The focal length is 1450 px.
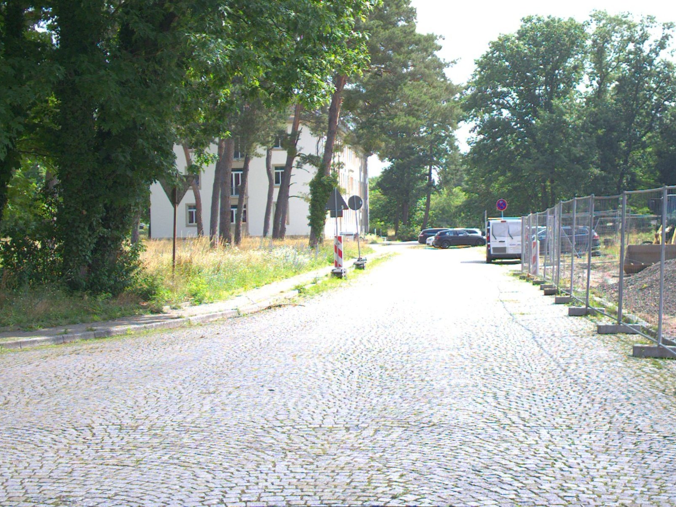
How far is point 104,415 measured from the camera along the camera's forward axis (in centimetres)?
1207

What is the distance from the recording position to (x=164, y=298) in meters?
27.8

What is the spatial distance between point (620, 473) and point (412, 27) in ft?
228

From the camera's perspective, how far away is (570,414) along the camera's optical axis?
473 inches

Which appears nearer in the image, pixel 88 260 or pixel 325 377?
pixel 325 377

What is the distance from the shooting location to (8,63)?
2416 cm

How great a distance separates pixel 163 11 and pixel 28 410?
15645mm

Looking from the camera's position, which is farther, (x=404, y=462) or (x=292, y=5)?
(x=292, y=5)

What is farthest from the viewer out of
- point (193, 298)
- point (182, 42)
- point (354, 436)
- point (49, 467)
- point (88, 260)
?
point (193, 298)

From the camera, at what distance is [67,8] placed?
26.0 m

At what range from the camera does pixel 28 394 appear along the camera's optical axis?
14.2 m

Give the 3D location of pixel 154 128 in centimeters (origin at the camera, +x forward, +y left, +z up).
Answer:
(2677, 338, 229)

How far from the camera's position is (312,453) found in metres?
10.0

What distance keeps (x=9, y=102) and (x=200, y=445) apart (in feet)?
48.7

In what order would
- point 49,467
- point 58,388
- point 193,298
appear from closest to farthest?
point 49,467 < point 58,388 < point 193,298

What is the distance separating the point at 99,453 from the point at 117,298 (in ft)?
53.6

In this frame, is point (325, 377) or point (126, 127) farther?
point (126, 127)

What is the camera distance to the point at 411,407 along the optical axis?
12.4 m

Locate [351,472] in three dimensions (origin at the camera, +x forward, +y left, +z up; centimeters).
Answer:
(917, -9, -137)

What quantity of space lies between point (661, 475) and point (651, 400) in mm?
3842

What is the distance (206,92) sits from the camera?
2569cm

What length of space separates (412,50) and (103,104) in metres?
51.7

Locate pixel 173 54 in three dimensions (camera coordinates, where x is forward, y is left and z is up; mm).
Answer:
(27784, 3155, 3796)
